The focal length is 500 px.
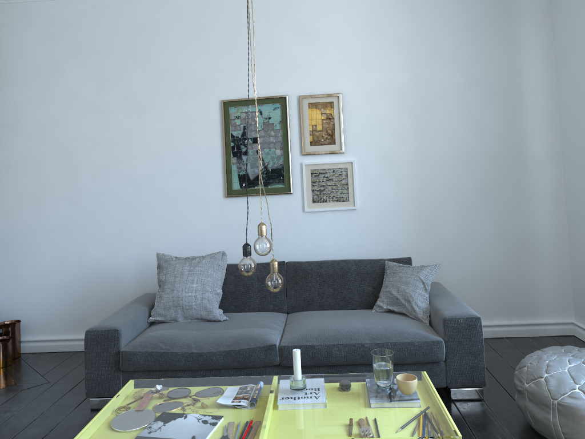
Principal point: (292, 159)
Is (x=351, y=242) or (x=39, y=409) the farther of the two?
(x=351, y=242)

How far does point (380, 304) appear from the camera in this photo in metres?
3.50

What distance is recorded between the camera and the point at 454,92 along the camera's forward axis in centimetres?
413

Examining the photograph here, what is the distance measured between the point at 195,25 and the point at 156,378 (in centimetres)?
275

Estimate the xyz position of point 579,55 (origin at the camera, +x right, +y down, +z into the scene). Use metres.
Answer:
(2.12, -0.77, 3.72)

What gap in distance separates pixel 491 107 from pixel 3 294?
4352mm

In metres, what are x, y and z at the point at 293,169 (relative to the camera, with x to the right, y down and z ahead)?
(0.01, 0.08, 4.17)

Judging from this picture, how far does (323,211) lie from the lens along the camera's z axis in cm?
414

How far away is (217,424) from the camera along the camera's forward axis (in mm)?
10364

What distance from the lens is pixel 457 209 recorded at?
4082 mm

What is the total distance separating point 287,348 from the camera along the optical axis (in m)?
2.94

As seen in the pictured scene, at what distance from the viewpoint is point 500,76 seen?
4.11 metres

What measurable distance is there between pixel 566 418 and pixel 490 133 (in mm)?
2307

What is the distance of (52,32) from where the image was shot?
14.2 ft

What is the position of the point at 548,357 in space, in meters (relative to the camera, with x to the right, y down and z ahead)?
(1.29, 1.00, 2.53)

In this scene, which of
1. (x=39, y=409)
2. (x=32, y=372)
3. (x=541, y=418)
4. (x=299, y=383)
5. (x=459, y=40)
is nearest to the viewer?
(x=299, y=383)

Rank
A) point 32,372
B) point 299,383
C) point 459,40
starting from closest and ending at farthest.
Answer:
point 299,383 → point 32,372 → point 459,40

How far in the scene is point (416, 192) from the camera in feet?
13.5

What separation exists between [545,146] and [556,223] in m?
0.62

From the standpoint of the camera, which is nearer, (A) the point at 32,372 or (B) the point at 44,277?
(A) the point at 32,372

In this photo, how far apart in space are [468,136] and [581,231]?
3.58ft

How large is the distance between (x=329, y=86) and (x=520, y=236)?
1.96 m

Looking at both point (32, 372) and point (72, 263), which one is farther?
point (72, 263)
